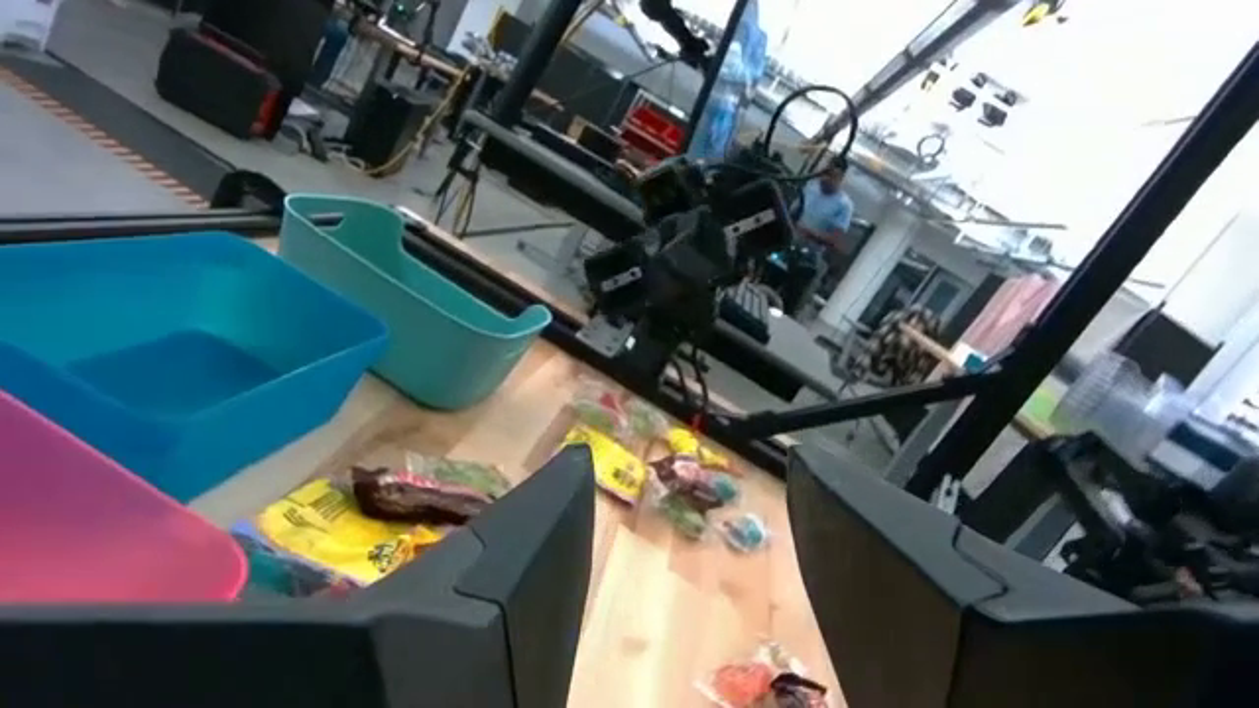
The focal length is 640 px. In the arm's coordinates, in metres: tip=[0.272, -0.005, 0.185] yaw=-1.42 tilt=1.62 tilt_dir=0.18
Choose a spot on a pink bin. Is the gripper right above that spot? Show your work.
Pink bin: at (103, 543)
Going straight down, the gripper lands: below the picture
Error right in the picture ≈ -0.124 m
Error up in the picture ≈ 0.081 m
Picture right, in the arm's axes = (cos(yaw), sin(yaw)) = (cos(-1.42), sin(-1.42)) = (0.150, -0.989)
Picture up, in the arm's axes = (-sin(yaw), cos(yaw)) = (0.989, 0.150)
Move = error right × picture right + error up × picture up = -0.124 × (0.150, -0.989) + 0.081 × (0.989, 0.150) = (0.062, 0.135) m
Goal = tip + move = (0.272, -0.005) + (0.062, 0.135) = (0.334, 0.130) m
Length of the move = √(0.062² + 0.135²) = 0.149 m
Lined up (within 0.02 m)? 0.149 ≥ 0.02, so no
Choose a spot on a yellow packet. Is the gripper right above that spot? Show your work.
Yellow packet: at (311, 524)
Going straight down, the gripper lands: below the picture
Error right in the picture ≈ -0.084 m
Error up in the picture ≈ 0.170 m
Picture right, in the arm's axes = (cos(yaw), sin(yaw)) = (cos(-1.42), sin(-1.42)) = (0.150, -0.989)
Picture up, in the arm's axes = (-sin(yaw), cos(yaw)) = (0.989, 0.150)
Move = error right × picture right + error up × picture up = -0.084 × (0.150, -0.989) + 0.170 × (0.989, 0.150) = (0.156, 0.109) m
Goal = tip + move = (0.272, -0.005) + (0.156, 0.109) = (0.428, 0.104) m
Length of the move = √(0.156² + 0.109²) = 0.190 m
Lined up (within 0.02 m)? 0.190 ≥ 0.02, so no
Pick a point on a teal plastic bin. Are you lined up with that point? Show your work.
Teal plastic bin: at (457, 343)
Going straight down, the gripper lands: below the picture
Error right in the picture ≈ -0.081 m
Error up in the picture ≈ 0.328 m
Picture right, in the arm's axes = (cos(yaw), sin(yaw)) = (cos(-1.42), sin(-1.42)) = (0.150, -0.989)
Picture up, in the arm's axes = (-sin(yaw), cos(yaw)) = (0.989, 0.150)
Move = error right × picture right + error up × picture up = -0.081 × (0.150, -0.989) + 0.328 × (0.989, 0.150) = (0.312, 0.129) m
Goal = tip + move = (0.272, -0.005) + (0.312, 0.129) = (0.584, 0.124) m
Length of the move = √(0.312² + 0.129²) = 0.338 m
Lined up (within 0.02 m)? 0.338 ≥ 0.02, so no
